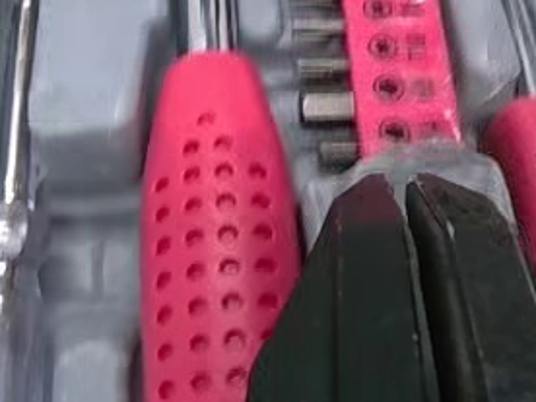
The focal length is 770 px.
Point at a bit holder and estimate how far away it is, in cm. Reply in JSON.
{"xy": [395, 37], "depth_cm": 11.9}
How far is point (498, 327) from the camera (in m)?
0.064
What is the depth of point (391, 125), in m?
0.112
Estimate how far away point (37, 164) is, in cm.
11.0
